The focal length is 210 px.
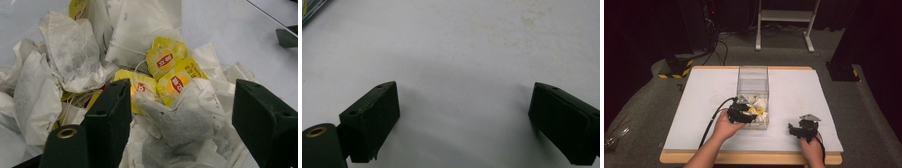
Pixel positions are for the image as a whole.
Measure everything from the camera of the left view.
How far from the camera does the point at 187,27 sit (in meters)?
0.236

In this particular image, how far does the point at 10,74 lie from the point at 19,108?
0.081 feet

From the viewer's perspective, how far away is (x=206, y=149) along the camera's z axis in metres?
0.111

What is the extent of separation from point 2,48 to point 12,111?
98 mm

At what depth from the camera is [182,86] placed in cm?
13.5

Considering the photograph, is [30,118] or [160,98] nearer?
[30,118]

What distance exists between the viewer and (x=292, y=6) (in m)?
0.267

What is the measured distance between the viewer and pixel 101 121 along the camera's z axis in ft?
0.233

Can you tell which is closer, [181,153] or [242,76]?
[181,153]

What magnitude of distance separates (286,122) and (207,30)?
0.619 feet

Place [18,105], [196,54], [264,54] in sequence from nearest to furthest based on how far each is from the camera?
[18,105] < [196,54] < [264,54]

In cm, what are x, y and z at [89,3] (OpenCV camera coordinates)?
(-4.1, -5.6, 14.8)

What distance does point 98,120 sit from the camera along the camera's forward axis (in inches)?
2.80

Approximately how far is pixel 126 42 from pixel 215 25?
143 mm

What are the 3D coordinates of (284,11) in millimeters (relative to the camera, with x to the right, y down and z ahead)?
(177, -95, 261)

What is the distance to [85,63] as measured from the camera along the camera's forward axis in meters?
0.135

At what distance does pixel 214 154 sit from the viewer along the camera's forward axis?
0.355ft

